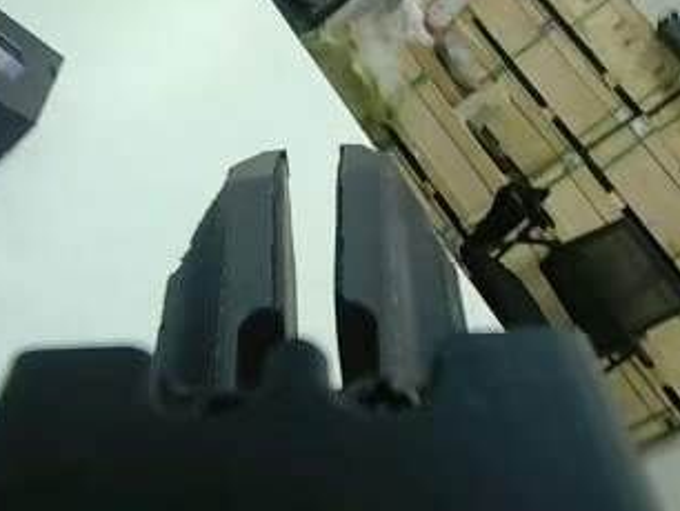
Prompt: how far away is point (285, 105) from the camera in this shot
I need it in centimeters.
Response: 52.1 cm

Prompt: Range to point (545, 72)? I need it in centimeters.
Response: 293.3 cm

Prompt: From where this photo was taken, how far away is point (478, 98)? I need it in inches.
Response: 119.3 in

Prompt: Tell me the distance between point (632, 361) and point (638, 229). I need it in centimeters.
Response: 52.2 cm

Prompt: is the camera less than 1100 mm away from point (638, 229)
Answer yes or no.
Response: no

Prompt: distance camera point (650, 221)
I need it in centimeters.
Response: 261.3 cm

